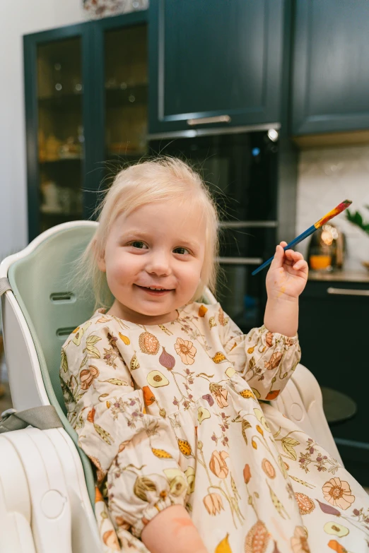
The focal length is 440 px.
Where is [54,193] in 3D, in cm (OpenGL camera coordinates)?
(-75, 48, -253)

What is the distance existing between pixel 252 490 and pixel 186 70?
173cm

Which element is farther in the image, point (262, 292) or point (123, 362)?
point (262, 292)

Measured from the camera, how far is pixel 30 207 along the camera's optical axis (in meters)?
2.52

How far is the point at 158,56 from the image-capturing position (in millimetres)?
1938

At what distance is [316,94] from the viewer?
68.6 inches

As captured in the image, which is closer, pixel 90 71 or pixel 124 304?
pixel 124 304

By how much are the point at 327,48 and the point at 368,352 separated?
1190 mm

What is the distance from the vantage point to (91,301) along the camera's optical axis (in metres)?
0.95

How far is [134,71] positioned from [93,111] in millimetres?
293

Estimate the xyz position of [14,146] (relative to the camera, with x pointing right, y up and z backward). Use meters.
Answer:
(-1.08, 0.83, -2.78)

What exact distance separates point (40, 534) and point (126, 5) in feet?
8.28

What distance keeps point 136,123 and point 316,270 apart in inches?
47.3

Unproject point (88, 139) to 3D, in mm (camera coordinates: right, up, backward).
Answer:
(-507, 725, -2312)

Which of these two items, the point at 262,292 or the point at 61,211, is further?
the point at 61,211

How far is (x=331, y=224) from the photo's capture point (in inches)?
78.4

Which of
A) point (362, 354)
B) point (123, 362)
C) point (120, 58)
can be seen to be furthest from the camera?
point (120, 58)

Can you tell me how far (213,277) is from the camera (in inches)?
42.4

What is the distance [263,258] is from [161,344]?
1089 millimetres

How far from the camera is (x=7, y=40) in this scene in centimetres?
268

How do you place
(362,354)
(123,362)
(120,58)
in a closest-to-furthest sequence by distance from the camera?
(123,362) < (362,354) < (120,58)

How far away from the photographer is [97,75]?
2.27 meters

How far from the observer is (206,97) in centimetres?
186
